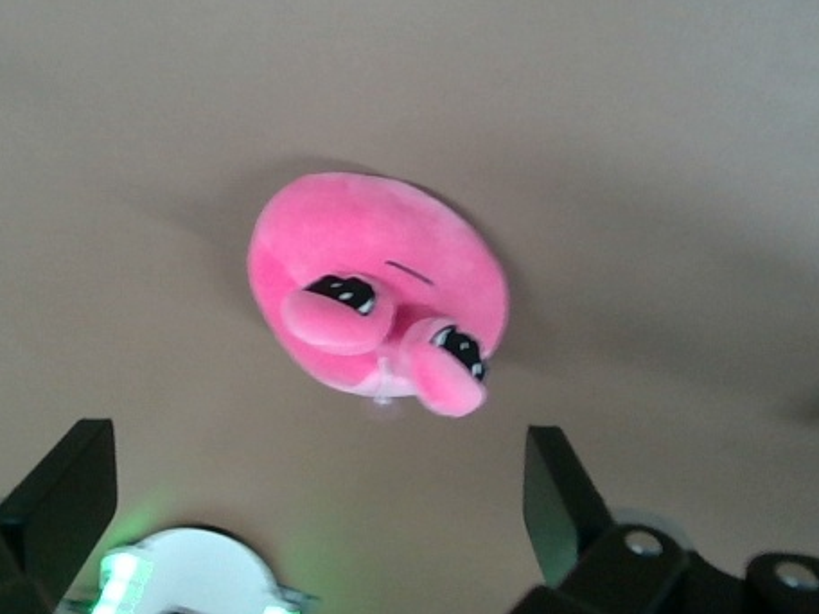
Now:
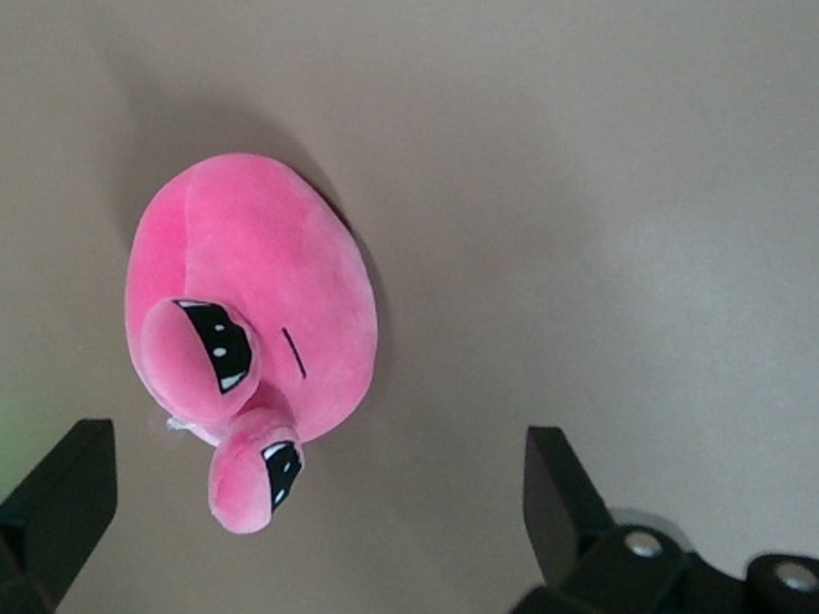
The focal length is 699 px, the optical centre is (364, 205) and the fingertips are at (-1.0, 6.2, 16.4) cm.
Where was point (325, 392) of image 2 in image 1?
[460, 286]
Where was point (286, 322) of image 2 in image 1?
[385, 256]
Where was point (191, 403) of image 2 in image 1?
[347, 334]
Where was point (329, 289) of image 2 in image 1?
[401, 216]
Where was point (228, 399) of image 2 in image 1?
[373, 318]
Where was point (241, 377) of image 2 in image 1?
[373, 301]
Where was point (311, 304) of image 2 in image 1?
[395, 233]
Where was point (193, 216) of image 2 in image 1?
[274, 246]
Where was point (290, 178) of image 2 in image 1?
[322, 175]
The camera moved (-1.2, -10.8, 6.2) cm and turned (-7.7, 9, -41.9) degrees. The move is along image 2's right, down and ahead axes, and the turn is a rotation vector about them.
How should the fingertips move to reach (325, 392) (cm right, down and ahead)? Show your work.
In image 1: (460, 286)
Lens distortion: small
With the camera's turn undone = (460, 286) rotated by (7.7, -9, 41.9) degrees = (314, 204)
Parallax in y = 204 - 392 = -188 px
Pixels from centre = 204 - 205 = -1 px
Depth = (focal length * move down - pixels from centre * move ahead) / parallax = (699 * (-10.8) - (-1) * 6.2) / (-188) = (-7549.2 - (-6.2)) / (-188) = -7543 / (-188) = 40.1 cm
Right of the camera = (x - centre x) * depth / focal length = (325 - 364) * 40.1 / 699 = -2.2 cm
Down from the camera = (y - centre y) * depth / focal length = (392 - 205) * 40.1 / 699 = 10.7 cm
Offset = (right, down, depth) - fingertips = (-2.2, 10.7, 40.1) - (-1.0, 6.2, 16.4) = (-1.2, 4.5, 23.7) cm
Between the fingers? no
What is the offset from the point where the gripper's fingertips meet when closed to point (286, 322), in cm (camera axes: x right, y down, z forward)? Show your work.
In image 1: (385, 256)
Lens distortion: small
With the camera's turn undone = (385, 256) rotated by (7.7, -9, 41.9) degrees = (277, 132)
Parallax in y = 132 - 322 = -190 px
Pixels from centre = 132 - 205 = -73 px
Depth = (focal length * move down - pixels from centre * move ahead) / parallax = (699 * (-10.8) - (-73) * 6.2) / (-190) = (-7549.2 - (-452.6)) / (-190) = -7096.6 / (-190) = 37.4 cm
Right of the camera = (x - centre x) * depth / focal length = (286 - 364) * 37.4 / 699 = -4.2 cm
Down from the camera = (y - centre y) * depth / focal length = (322 - 205) * 37.4 / 699 = 6.3 cm
Offset = (right, down, depth) - fingertips = (-4.2, 6.3, 37.4) - (-1.0, 6.2, 16.4) = (-3.2, 0.1, 21.0) cm
Between the fingers? no
